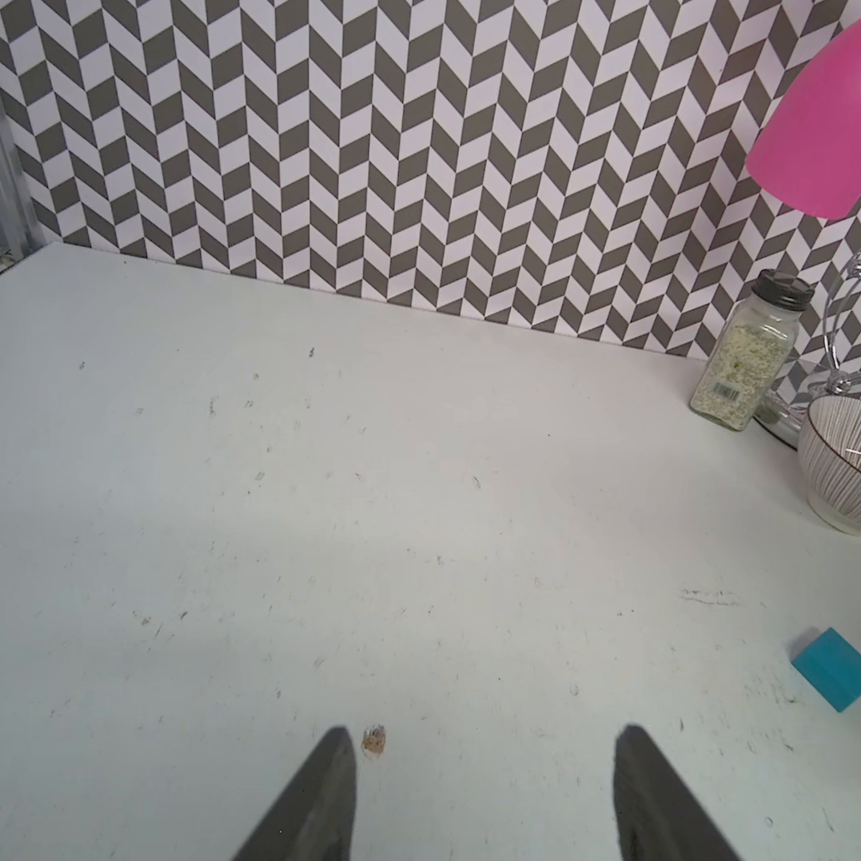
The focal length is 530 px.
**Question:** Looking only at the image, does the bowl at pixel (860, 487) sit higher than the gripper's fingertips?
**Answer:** Yes.

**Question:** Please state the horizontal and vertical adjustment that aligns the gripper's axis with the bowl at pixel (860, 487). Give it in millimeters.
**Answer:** The gripper should go 250mm to the right and 87mm down.

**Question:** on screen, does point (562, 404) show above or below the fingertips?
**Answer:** Point (562, 404) appears above the fingertips in the 2D image.

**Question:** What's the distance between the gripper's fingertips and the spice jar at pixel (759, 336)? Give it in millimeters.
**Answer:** About 412mm.

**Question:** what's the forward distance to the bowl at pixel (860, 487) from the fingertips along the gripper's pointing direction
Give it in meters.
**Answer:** The bowl at pixel (860, 487): 0.236m.

